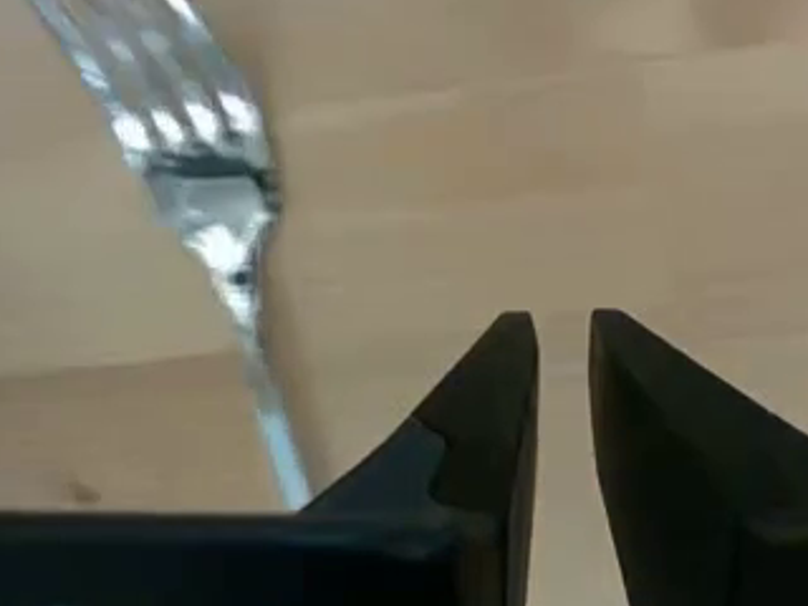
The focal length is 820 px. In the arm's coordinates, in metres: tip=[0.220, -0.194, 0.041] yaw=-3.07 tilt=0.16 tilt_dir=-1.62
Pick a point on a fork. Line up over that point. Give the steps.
Fork: pixel (165, 82)
Where the gripper would land: (515, 238)
Offset right in the picture ≈ -0.073 m
Offset up in the picture ≈ 0.032 m
Picture right, in the arm's axes = (cos(yaw), sin(yaw)) = (cos(-3.07), sin(-3.07)) = (-0.997, -0.072)
Picture up, in the arm's axes = (-sin(yaw), cos(yaw)) = (0.072, -0.997)
Move = offset right × picture right + offset up × picture up = -0.073 × (-0.997, -0.072) + 0.032 × (0.072, -0.997) = (0.075, -0.027) m
New position = tip + move = (0.220, -0.194) + (0.075, -0.027) = (0.295, -0.221) m
Length of the move = √(0.075² + (-0.027)²) = 0.080 m
Lined up before moving (within 0.02 m)? 0.080 ≥ 0.02, so no
